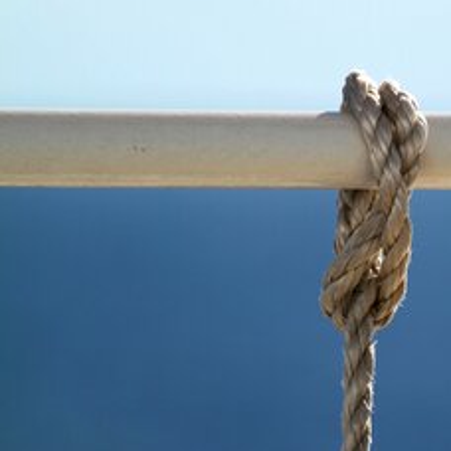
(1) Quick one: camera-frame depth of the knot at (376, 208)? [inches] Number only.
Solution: 33
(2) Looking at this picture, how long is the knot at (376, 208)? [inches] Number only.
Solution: 5
